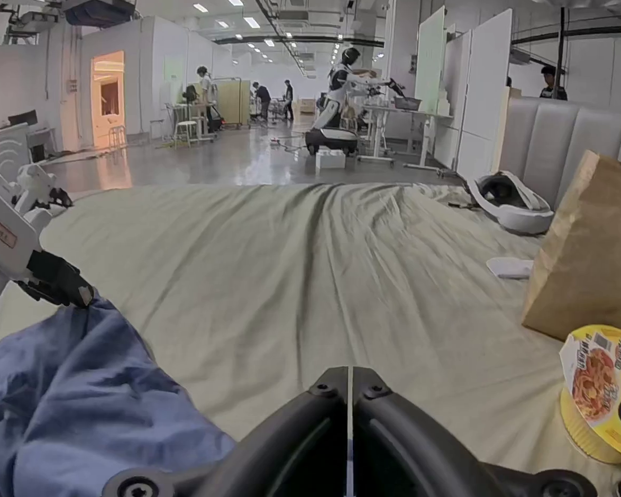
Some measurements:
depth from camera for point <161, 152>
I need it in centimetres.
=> 472.5 cm
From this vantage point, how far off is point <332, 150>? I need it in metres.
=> 3.512 m
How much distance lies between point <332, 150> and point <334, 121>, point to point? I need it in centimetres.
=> 74.8 cm
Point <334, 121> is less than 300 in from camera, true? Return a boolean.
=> True
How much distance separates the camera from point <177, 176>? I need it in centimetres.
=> 329.4 cm
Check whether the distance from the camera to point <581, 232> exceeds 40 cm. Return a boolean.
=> False
